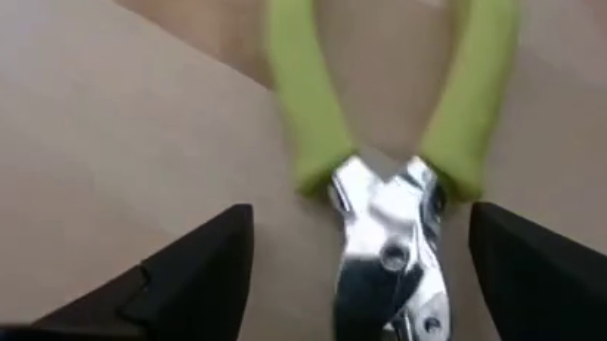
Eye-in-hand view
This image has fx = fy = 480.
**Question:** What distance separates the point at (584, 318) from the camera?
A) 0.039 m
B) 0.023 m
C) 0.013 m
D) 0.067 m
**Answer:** D)

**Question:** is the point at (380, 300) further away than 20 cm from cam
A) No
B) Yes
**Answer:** A)

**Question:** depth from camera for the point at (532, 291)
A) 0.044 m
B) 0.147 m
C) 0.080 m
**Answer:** C)

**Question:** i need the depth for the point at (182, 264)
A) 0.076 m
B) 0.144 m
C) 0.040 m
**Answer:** A)

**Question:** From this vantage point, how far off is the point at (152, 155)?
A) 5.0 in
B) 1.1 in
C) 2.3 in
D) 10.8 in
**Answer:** A)

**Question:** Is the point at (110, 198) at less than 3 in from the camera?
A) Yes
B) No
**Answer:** B)

